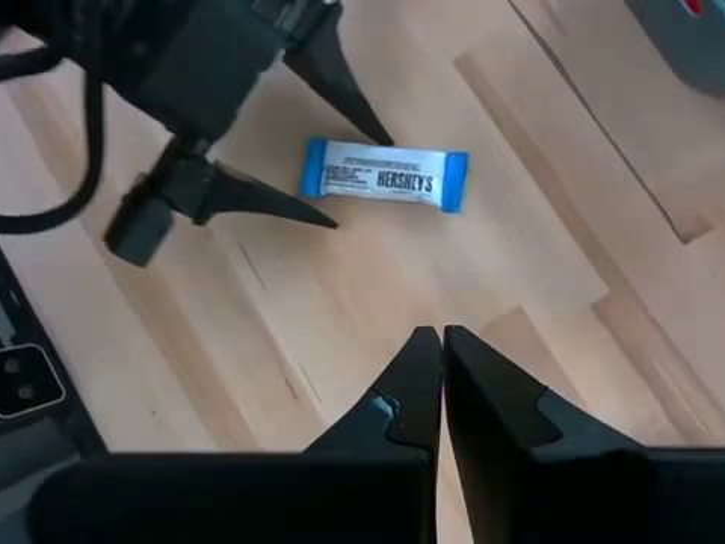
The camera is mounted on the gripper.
From the lens, the spot at pixel column 246, row 262 is about 0.308 m away.
From the lens, the spot at pixel column 239, row 340 is about 0.310 m away.
From the lens, the spot at pixel column 684, row 98 is about 0.240 m away.
From the lens, the spot at pixel column 327, row 366 is about 0.295 m away.
From the lens, the spot at pixel column 95, row 390 is about 0.338 m away.
From the lens, the spot at pixel column 313, row 280 is about 0.297 m away.
Relative to the camera, the spot at pixel column 58, row 449 sits at a depth of 0.335 m.
A straight line from the spot at pixel column 313, row 280 to the spot at pixel column 246, row 262 would be 0.045 m long.
